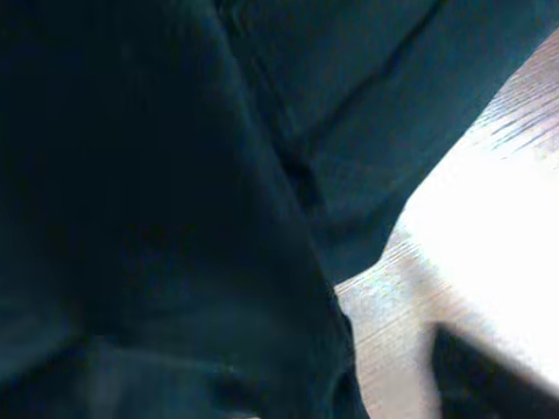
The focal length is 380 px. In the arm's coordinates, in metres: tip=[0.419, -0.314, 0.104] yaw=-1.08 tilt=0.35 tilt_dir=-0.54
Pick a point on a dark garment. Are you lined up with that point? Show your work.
Dark garment: at (168, 153)
Spot straight below the gripper: (214, 233)
Gap right in the image ≈ -0.019 m
Gap up in the image ≈ 0.037 m
Image right, in the arm's axes = (cos(yaw), sin(yaw)) = (cos(-1.08), sin(-1.08)) = (0.471, -0.882)
Image up, in the arm's axes = (-sin(yaw), cos(yaw)) = (0.882, 0.471)
Move = gap right * image right + gap up * image up = -0.019 * (0.471, -0.882) + 0.037 * (0.882, 0.471) = (0.024, 0.034) m
Goal = tip + move = (0.419, -0.314) + (0.024, 0.034) = (0.443, -0.280) m
Length of the move = sqrt(0.024^2 + 0.034^2) = 0.042 m
Lined up (within 0.02 m)? 0.042 >= 0.02, so no
